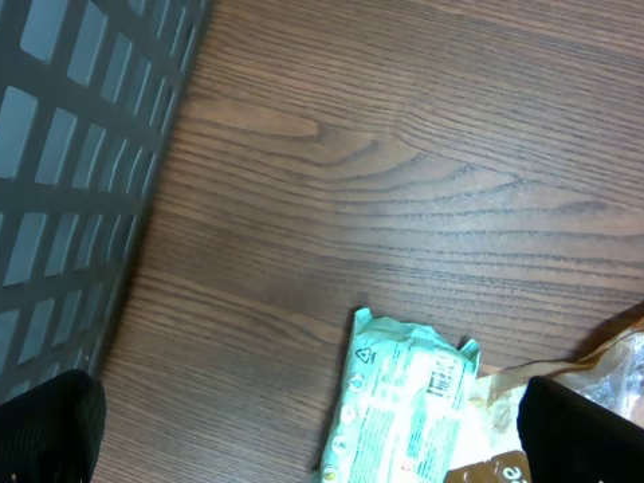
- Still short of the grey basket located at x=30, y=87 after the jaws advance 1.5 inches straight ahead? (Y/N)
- Y
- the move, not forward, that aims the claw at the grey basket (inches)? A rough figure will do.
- left: 3 inches / up: 2 inches
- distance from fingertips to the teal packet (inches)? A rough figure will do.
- approximately 7 inches
